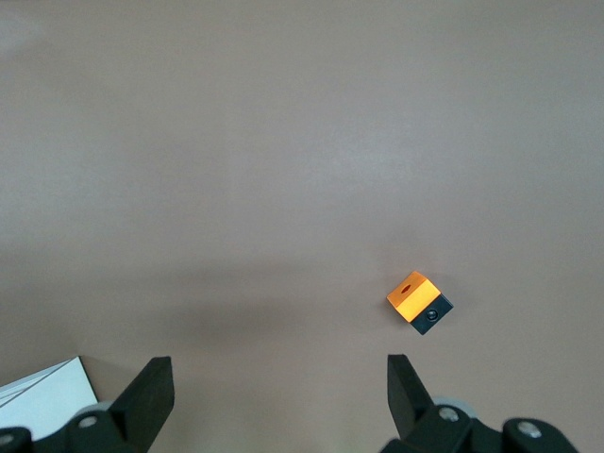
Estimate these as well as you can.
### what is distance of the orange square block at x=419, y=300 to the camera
58.9cm

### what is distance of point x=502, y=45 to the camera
62.7cm

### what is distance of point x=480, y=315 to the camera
66.4cm

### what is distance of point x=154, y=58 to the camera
64.1cm

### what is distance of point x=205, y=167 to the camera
65.4cm

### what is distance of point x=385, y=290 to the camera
66.4cm

